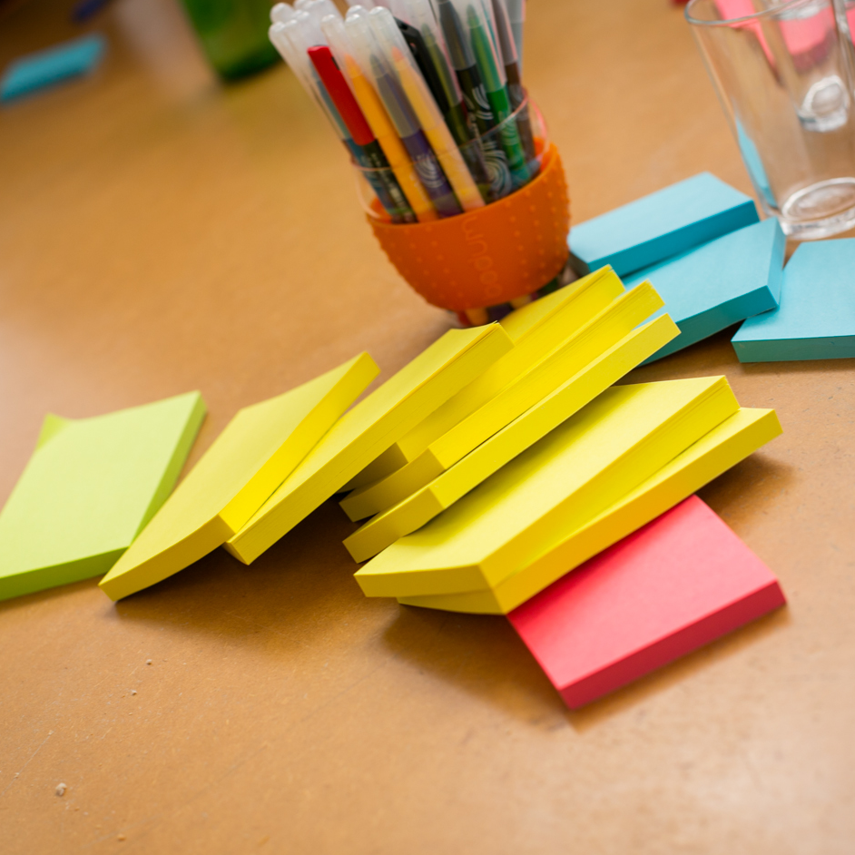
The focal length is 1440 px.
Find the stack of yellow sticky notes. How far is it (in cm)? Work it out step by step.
Pixel: (466, 457)
Endpoints: (102, 583), (771, 414)
Apparent span = √((771 − 102)² + (583 − 414)²) = 690 px
Physical span ≈ 24.4 cm
Depth = focal length × physical span / apparent span = 1440 × 24.4 / 690 = 50.9 cm
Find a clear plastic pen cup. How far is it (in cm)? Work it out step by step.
Pixel: (482, 231)
Endpoints: (398, 270), (561, 166)
Apparent span = √((561 − 398)² + (270 − 166)²) = 193 px
Physical span ≈ 7.9 cm
Depth = focal length × physical span / apparent span = 1440 × 7.9 / 193 = 58.9 cm
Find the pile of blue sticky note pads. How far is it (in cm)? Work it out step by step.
Pixel: (689, 255)
Endpoints: (572, 230), (779, 274)
Apparent span = √((779 − 572)² + (274 − 230)²) = 212 px
Physical span ≈ 8.9 cm
Depth = focal length × physical span / apparent span = 1440 × 8.9 / 212 = 60.5 cm
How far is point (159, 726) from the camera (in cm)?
49.7
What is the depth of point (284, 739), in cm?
47.2
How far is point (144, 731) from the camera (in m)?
0.498
